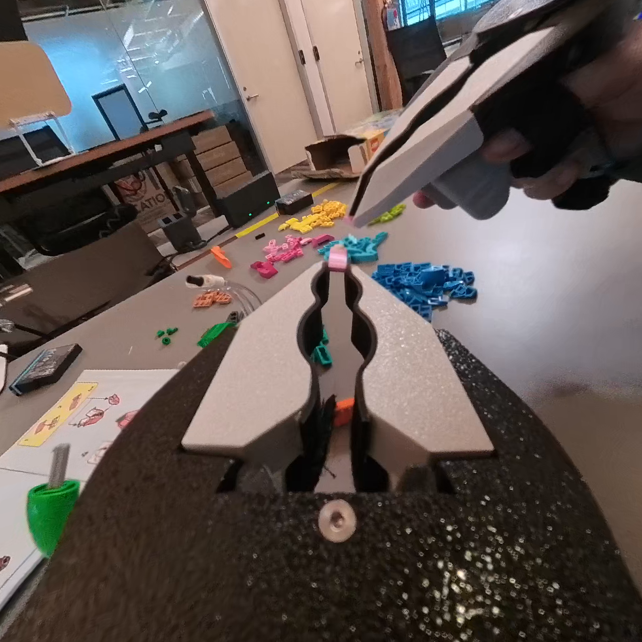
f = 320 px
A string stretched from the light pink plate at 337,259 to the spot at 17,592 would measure 241 mm.
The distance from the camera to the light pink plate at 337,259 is 138 mm.
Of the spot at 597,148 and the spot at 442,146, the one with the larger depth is the spot at 597,148.
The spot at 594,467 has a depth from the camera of 143 mm.
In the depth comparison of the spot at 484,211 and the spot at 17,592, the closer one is the spot at 484,211.
